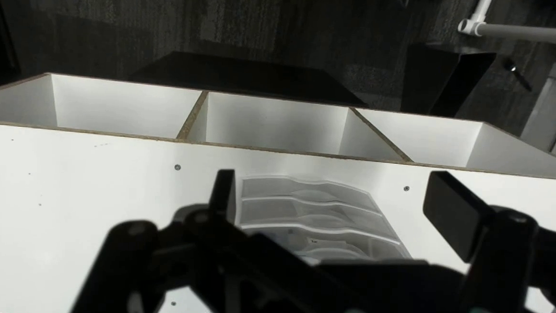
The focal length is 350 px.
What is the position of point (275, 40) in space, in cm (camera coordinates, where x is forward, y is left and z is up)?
(113.6, 0.8, 37.3)

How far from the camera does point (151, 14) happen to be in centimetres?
108.2

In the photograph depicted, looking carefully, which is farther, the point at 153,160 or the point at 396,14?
the point at 396,14

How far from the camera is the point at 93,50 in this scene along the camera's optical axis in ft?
3.63

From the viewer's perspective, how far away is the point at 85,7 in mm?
1061

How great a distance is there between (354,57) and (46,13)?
969 millimetres

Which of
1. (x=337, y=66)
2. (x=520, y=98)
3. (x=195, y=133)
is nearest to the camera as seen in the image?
(x=195, y=133)

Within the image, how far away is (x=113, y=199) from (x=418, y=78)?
3.250 ft

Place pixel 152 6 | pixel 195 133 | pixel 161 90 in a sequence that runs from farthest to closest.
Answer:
pixel 152 6 → pixel 161 90 → pixel 195 133

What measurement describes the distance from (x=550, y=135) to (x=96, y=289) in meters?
1.65

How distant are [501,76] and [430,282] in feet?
4.66

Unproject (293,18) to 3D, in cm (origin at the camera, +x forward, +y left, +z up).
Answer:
(111.5, -4.8, 43.4)

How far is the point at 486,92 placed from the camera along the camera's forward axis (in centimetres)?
128.0

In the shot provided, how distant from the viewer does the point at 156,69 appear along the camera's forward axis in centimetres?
81.1

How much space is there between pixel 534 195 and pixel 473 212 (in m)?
0.46

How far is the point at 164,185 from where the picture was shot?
44.0 cm

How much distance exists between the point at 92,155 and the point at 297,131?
41.7 cm

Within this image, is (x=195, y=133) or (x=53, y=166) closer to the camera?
(x=53, y=166)

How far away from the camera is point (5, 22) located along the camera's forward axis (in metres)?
1.06

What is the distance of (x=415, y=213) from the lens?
484 mm

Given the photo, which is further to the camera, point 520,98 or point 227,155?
point 520,98

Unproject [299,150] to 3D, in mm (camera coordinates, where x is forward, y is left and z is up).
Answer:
(753, -46, 13)

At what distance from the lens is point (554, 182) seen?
48.3cm
